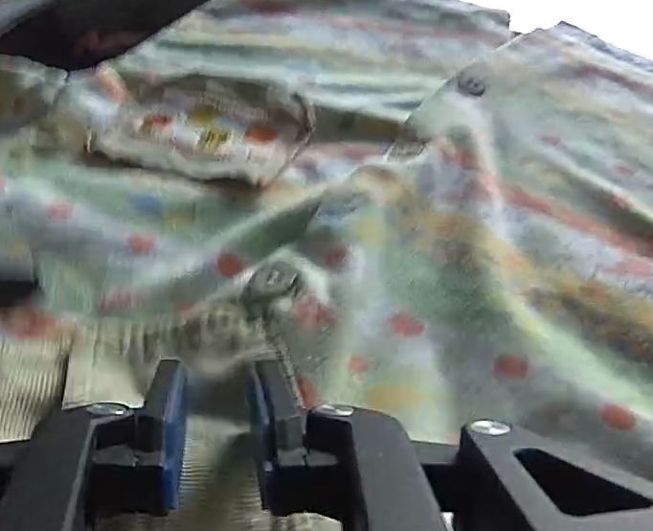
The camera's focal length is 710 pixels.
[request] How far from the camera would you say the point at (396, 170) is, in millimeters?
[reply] 257 millimeters
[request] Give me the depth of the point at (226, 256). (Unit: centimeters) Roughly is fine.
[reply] 22 centimeters
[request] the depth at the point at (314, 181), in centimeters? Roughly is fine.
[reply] 26 centimeters
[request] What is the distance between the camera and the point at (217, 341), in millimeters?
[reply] 189 millimeters
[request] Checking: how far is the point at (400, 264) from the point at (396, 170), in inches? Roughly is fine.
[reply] 2 inches
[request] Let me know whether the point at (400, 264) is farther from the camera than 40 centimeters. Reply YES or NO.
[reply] NO
